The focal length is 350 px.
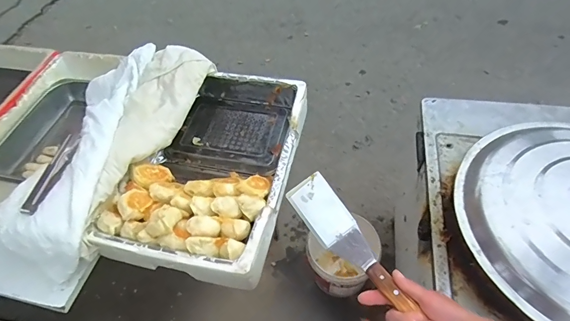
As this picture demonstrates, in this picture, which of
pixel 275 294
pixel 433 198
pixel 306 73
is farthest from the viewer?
pixel 306 73

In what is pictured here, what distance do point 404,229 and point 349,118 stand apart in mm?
902

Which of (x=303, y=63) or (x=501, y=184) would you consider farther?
(x=303, y=63)

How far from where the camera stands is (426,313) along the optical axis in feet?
1.570

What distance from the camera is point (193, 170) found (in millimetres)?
1002

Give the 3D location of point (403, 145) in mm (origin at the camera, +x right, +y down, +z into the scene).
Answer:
(635, -82, 1908)

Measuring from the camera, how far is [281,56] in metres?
2.328

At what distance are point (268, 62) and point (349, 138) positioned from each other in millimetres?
826

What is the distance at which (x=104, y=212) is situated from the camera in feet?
2.601

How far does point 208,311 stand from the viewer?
4.738 ft

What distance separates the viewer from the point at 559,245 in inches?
26.99

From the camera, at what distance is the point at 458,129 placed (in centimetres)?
105.7

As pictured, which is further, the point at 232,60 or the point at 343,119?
the point at 232,60

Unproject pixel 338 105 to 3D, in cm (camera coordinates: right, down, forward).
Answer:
(31.5, -32.7, 209.3)

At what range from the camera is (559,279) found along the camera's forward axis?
0.657 m

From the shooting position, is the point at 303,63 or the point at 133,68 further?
the point at 303,63

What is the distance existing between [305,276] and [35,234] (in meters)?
0.973

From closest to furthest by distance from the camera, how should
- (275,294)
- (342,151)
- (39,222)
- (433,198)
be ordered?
(39,222)
(433,198)
(275,294)
(342,151)

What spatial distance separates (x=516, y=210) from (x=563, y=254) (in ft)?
0.359

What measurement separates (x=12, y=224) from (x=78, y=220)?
142mm

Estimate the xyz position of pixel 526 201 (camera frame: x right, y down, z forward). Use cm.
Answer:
(50.8, 8.7, 74.7)

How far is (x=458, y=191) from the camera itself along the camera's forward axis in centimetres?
83.5

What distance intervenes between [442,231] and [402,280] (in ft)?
1.331
